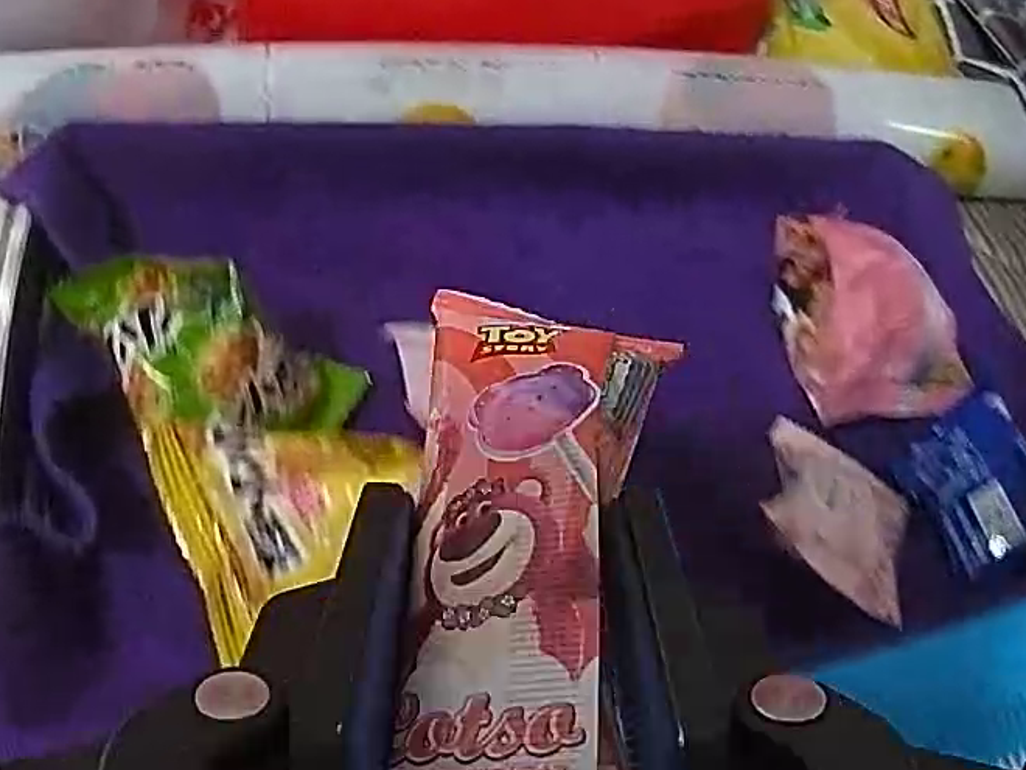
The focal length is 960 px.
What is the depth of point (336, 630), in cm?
8.8
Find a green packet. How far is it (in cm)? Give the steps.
Pixel: (184, 332)
Edges: (205, 422), (213, 260)
Apparent span = sqrt((213 - 205)**2 + (422 - 260)**2) = 162 px
True span ~ 4.1 cm
Distance from the camera = focal length * true span / apparent span = 960 * 4.1 / 162 = 24.3 cm
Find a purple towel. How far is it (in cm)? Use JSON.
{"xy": [64, 613], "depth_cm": 20.4}
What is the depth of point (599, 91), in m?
0.353
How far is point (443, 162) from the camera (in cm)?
33.7
